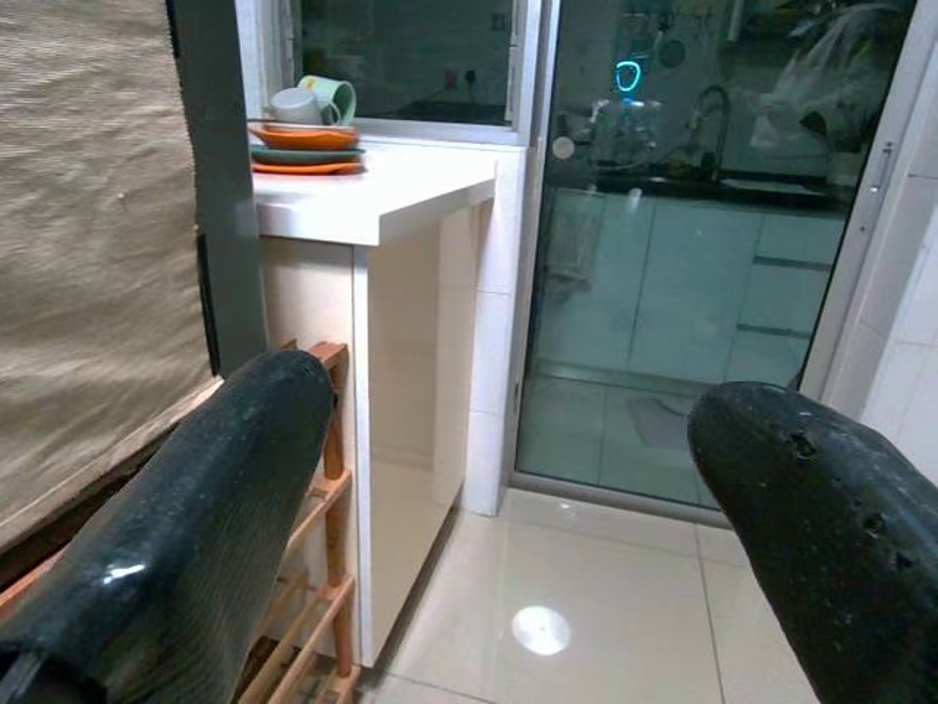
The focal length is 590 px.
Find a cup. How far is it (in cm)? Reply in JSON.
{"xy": [337, 99], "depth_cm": 106.0}
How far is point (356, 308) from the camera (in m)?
0.684
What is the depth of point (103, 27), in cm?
35.3
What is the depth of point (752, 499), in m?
0.084
